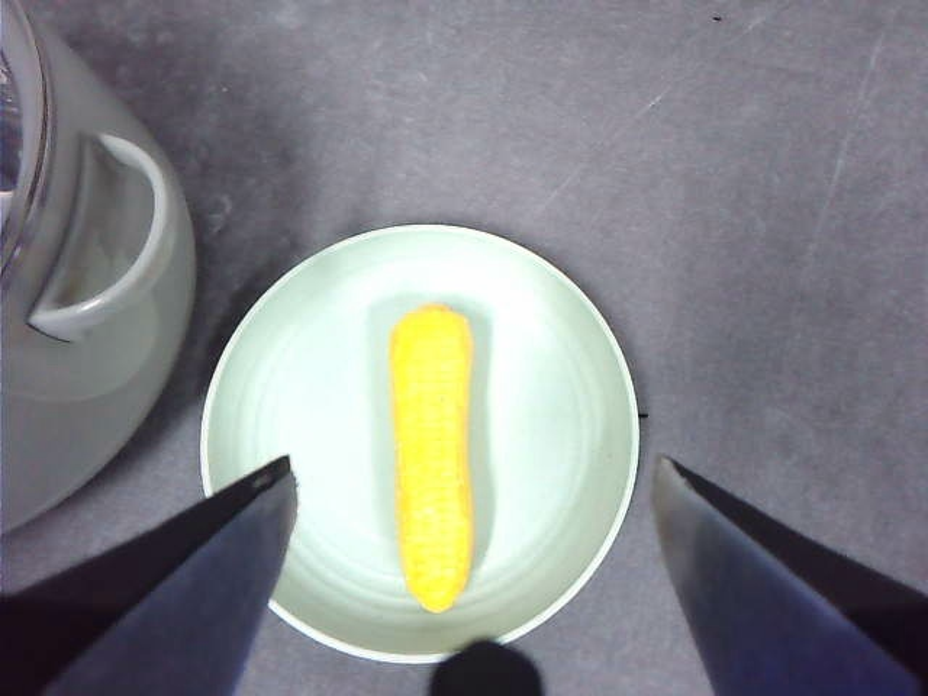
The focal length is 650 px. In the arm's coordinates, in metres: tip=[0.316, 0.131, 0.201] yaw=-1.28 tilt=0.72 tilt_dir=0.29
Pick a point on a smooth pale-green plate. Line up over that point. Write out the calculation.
Smooth pale-green plate: pixel (566, 364)
Where the gripper would land: (469, 531)
Offset right in the picture ≈ 0.048 m
Offset up in the picture ≈ 0.083 m
Picture right, in the arm's axes = (cos(yaw), sin(yaw)) = (cos(-1.28), sin(-1.28)) = (0.287, -0.958)
Picture up, in the arm's axes = (-sin(yaw), cos(yaw)) = (0.958, 0.287)
Move = offset right × picture right + offset up × picture up = 0.048 × (0.287, -0.958) + 0.083 × (0.958, 0.287) = (0.093, -0.022) m
Target = tip + move = (0.316, 0.131) + (0.093, -0.022) = (0.409, 0.109) m
Length of the move = √(0.093² + (-0.022)²) = 0.096 m
Lined up before moving (within 0.02 m)? 0.096 ≥ 0.02, so no
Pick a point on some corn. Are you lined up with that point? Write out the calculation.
Corn: pixel (432, 454)
Where the gripper would land: (469, 531)
Offset right in the picture ≈ -0.016 m
Offset up in the picture ≈ 0.032 m
Picture right, in the arm's axes = (cos(yaw), sin(yaw)) = (cos(-1.28), sin(-1.28)) = (0.287, -0.958)
Picture up, in the arm's axes = (-sin(yaw), cos(yaw)) = (0.958, 0.287)
Move = offset right × picture right + offset up × picture up = -0.016 × (0.287, -0.958) + 0.032 × (0.958, 0.287) = (0.026, 0.025) m
Target = tip + move = (0.316, 0.131) + (0.026, 0.025) = (0.342, 0.156) m
Length of the move = √(0.026² + 0.025²) = 0.036 m
Lined up (within 0.02 m)? 0.036 ≥ 0.02, so no
